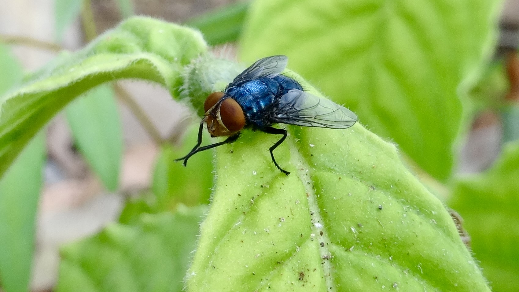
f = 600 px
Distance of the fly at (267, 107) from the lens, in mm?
42 mm
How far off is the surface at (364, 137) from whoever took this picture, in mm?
34 mm
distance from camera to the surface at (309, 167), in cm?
3.4 cm
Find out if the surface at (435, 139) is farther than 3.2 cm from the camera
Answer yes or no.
yes
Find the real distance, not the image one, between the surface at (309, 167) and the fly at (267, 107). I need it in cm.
0.9 cm
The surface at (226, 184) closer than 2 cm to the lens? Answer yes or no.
no
